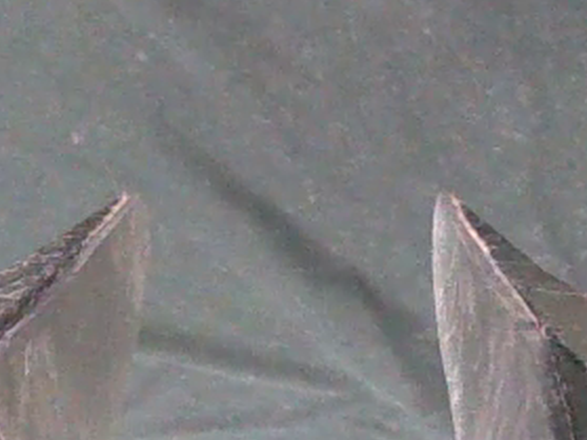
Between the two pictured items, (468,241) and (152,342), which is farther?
(152,342)

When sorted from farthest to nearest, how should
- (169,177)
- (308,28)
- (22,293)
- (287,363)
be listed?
(287,363) > (169,177) > (308,28) > (22,293)

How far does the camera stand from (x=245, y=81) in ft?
0.906

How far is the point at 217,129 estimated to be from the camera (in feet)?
0.957

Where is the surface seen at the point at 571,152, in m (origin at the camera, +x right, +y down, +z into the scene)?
(0.089, -0.021, 0.261)

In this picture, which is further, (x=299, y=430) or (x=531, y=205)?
(x=299, y=430)

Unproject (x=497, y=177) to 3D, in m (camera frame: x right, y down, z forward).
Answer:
(0.068, -0.014, 0.274)

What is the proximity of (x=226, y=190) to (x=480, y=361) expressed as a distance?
0.692 ft

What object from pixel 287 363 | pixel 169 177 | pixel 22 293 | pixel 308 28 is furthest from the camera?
pixel 287 363

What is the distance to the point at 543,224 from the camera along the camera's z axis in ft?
0.921

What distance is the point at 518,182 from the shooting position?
0.273 metres

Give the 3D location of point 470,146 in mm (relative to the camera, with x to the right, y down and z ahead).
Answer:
(58, -24, 269)

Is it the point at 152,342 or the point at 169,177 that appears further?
the point at 152,342

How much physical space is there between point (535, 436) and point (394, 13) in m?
0.187

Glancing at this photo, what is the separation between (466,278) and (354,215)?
0.186 metres

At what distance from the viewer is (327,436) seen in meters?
0.386

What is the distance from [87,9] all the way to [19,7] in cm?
2.6

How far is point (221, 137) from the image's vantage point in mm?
293

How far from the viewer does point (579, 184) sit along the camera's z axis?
26.7cm

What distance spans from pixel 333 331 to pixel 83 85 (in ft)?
0.452

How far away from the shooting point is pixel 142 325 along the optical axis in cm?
37.0

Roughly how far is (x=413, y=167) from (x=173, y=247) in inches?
4.23

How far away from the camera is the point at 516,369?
87 millimetres
